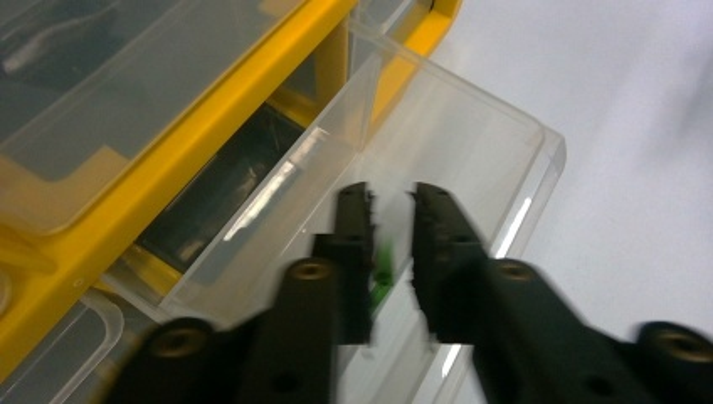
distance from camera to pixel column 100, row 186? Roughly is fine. ~84 mm
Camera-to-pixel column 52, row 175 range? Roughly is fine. ~74 mm
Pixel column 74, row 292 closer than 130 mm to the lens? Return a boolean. true
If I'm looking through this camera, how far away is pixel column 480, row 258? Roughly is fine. ~79 mm
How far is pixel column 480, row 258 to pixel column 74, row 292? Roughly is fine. ~94 mm
